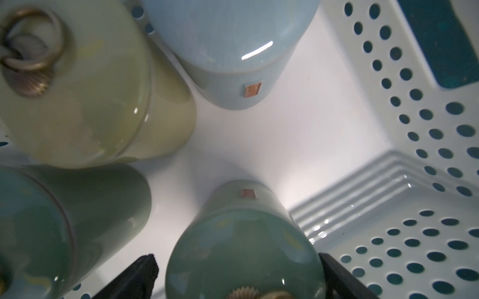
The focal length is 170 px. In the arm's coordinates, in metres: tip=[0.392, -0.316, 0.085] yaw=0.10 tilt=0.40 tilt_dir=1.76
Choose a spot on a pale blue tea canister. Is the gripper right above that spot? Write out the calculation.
Pale blue tea canister: at (232, 40)
Going straight down, the gripper lands at: (237, 255)
Gap right in the image ≈ 0.000 m
Gap up in the image ≈ 0.093 m
Image right, in the arm's axes = (cos(yaw), sin(yaw)) = (cos(0.10), sin(0.10)) = (0.995, 0.100)
Image up, in the arm's axes = (-sin(yaw), cos(yaw)) = (-0.100, 0.995)
Move = gap right × image right + gap up × image up = 0.000 × (0.995, 0.100) + 0.093 × (-0.100, 0.995) = (-0.009, 0.093) m
New position = tip + move = (0.392, -0.316) + (-0.009, 0.093) = (0.383, -0.223) m
Distance to move = √((-0.009)² + 0.093²) = 0.093 m
Lined up (within 0.02 m)? 0.093 ≥ 0.02, so no
